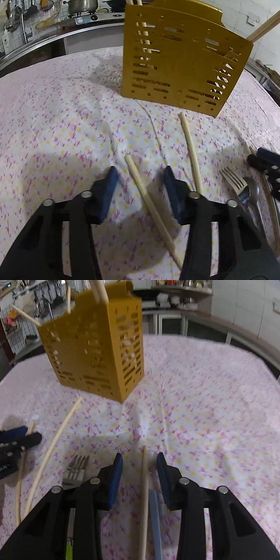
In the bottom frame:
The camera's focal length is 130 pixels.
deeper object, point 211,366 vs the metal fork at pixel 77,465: point 211,366
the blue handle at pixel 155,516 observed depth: 3.8 inches
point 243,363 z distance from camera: 10.0 inches
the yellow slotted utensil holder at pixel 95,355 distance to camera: 5.4 inches
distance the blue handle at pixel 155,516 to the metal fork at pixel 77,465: 3.8 inches
